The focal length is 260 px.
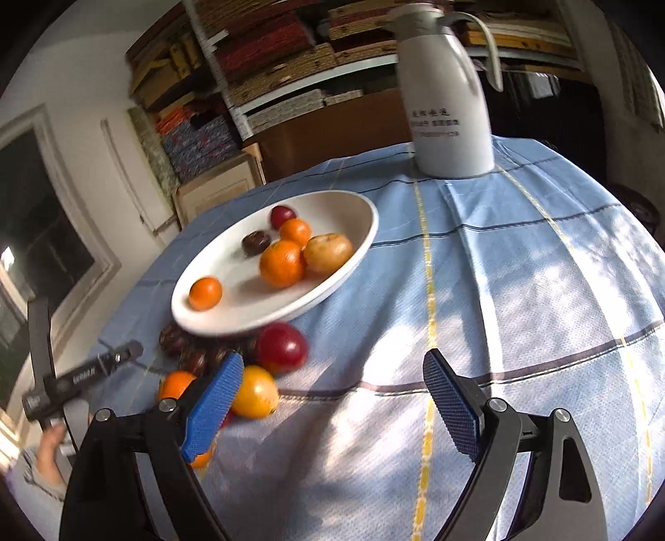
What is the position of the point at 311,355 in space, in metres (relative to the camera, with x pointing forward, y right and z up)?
(0.188, -0.017, -0.053)

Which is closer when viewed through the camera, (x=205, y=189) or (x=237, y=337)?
(x=237, y=337)

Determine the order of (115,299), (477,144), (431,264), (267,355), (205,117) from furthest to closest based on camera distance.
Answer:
(205,117), (115,299), (477,144), (431,264), (267,355)

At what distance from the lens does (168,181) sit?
4.169 feet

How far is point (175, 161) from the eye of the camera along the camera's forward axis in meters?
1.254

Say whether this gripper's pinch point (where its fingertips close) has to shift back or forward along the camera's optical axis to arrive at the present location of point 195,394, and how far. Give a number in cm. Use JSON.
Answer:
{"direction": "back", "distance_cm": 5.3}

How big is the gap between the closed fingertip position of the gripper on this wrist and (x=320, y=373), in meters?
0.052

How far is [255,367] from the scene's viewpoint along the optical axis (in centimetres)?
16.0

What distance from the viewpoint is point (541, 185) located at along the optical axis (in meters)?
0.246

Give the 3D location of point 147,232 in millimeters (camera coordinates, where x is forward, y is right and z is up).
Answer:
(1165, -1075, 299)

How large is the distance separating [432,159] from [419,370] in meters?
0.328

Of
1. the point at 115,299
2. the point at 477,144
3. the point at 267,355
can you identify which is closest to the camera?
the point at 267,355

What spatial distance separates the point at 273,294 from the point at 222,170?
121.1 centimetres

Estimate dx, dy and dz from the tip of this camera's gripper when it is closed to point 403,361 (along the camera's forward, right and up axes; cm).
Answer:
(2.9, 4.3, -1.3)

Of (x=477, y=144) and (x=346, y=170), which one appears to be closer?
(x=477, y=144)

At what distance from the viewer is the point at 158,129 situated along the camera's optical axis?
3.656ft

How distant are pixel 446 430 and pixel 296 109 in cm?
129.2

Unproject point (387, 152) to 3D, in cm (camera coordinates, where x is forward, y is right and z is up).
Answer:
(52.0, 11.8, 30.0)

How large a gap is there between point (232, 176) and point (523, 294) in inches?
51.98

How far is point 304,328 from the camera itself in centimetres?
21.0

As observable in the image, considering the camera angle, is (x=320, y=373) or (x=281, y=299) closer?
(x=320, y=373)

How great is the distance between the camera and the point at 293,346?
167mm

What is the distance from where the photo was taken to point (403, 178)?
379 mm

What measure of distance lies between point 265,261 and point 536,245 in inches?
10.09

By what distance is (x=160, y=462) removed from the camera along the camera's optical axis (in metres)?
0.044

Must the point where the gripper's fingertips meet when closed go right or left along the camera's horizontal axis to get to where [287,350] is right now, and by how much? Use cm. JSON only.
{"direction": "left", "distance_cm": 3.3}

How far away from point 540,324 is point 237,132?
4.774 feet
